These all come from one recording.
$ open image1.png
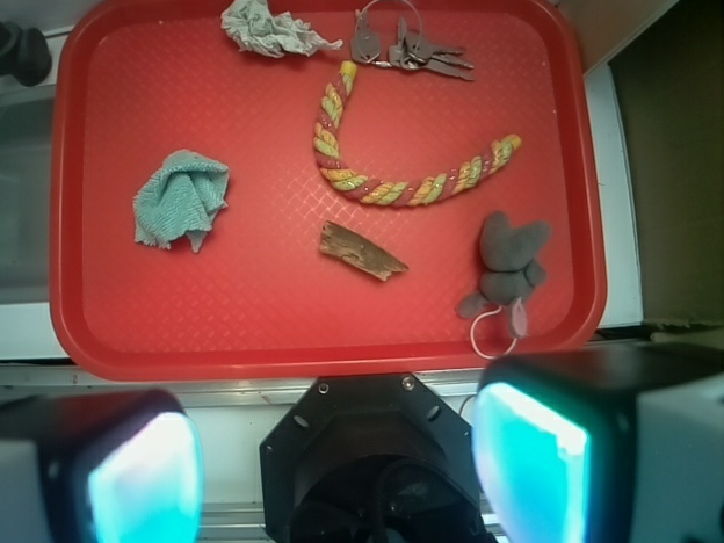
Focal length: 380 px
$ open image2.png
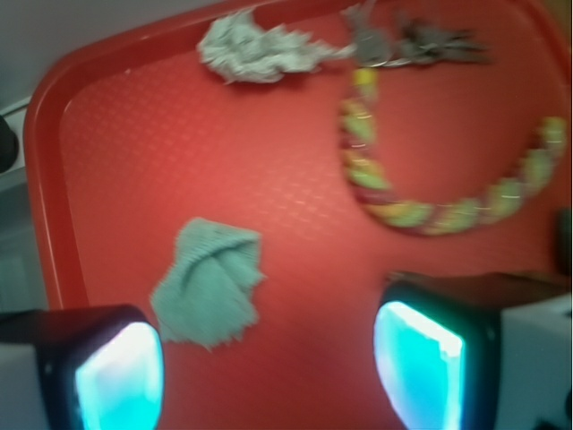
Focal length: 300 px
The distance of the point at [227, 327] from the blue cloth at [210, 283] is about 2.4 cm.
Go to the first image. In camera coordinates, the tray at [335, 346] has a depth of 27.1 cm.
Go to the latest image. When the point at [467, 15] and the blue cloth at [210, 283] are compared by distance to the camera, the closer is the blue cloth at [210, 283].
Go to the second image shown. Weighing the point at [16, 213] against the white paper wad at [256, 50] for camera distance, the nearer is the white paper wad at [256, 50].
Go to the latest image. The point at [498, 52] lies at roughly 18.4 cm from the camera.
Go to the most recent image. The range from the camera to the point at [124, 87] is 19.1 cm.
